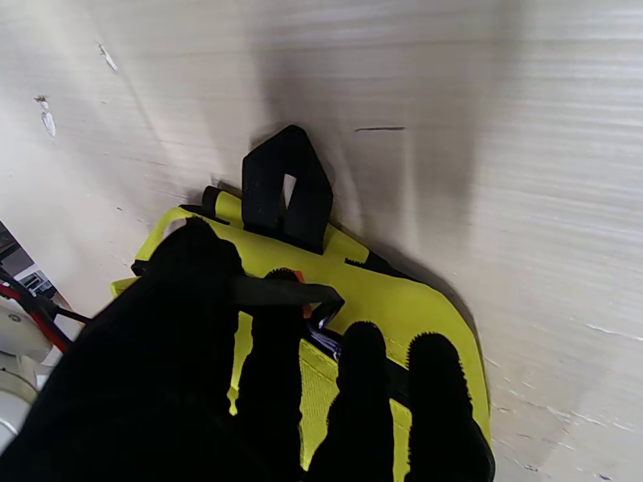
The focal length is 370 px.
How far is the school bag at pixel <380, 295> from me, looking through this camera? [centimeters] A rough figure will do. 19 cm
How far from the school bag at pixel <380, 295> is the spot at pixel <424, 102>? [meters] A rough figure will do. 0.09 m
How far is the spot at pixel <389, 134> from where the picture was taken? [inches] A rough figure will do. 7 in
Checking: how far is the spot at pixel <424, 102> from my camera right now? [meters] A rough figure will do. 0.15 m
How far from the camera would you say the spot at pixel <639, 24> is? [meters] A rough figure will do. 0.11 m
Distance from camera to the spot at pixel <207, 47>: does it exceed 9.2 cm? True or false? true
